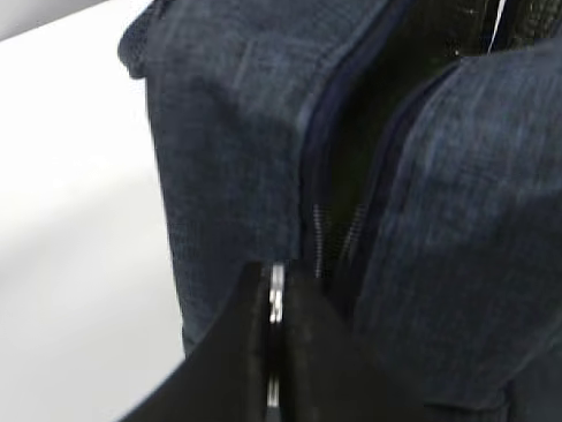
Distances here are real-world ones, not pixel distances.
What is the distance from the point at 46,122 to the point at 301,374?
48.5 centimetres

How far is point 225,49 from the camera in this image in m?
0.13

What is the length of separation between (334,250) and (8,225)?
1.056 ft

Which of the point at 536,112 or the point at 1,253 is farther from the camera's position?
the point at 1,253

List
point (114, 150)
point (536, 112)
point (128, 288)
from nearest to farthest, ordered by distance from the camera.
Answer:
point (536, 112) < point (128, 288) < point (114, 150)

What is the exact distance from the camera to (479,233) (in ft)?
0.39

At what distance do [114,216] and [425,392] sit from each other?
0.28 m

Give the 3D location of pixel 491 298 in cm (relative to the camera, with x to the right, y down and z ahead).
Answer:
(4.7, 1.9, 12.8)

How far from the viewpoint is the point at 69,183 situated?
0.42 meters

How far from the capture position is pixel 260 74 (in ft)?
0.42

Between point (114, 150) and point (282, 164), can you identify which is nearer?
point (282, 164)

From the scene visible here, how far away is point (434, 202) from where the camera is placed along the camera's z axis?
122mm

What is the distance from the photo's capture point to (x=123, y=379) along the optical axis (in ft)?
0.91

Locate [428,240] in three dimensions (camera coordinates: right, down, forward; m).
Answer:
(0.032, 0.006, 0.124)

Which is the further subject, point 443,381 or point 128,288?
point 128,288

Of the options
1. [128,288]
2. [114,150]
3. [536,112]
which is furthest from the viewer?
[114,150]

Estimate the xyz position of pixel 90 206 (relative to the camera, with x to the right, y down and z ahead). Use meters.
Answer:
(-0.133, -0.003, 0.395)

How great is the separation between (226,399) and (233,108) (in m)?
0.07

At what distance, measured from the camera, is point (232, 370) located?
0.08m

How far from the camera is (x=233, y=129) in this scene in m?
0.13

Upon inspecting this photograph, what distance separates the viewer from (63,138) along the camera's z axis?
477 millimetres

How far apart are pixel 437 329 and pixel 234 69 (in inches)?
3.05

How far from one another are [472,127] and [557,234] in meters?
0.03
